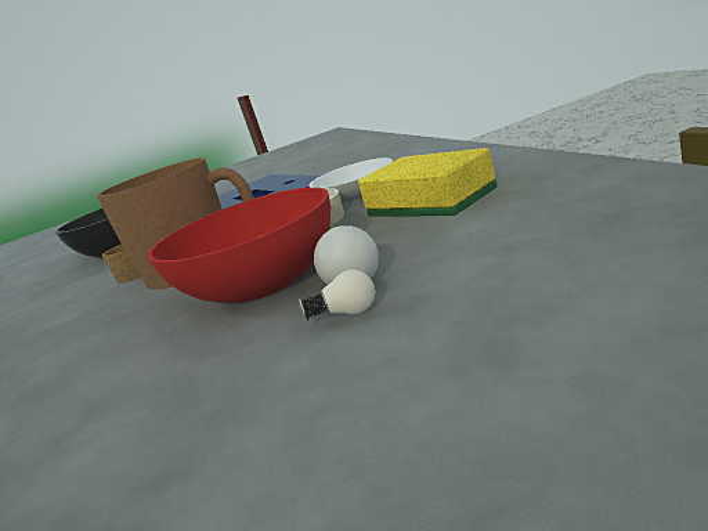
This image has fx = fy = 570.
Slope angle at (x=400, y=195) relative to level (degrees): 90
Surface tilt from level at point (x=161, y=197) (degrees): 88
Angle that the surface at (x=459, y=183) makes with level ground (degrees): 90
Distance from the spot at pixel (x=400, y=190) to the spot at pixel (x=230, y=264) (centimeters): 16.8
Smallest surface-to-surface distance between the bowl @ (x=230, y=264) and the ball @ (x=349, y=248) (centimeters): 1.0
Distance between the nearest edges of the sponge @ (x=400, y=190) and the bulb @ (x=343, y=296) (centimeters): 13.0
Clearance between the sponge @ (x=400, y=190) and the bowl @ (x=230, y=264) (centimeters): 6.0
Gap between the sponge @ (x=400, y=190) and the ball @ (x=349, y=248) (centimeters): 9.4
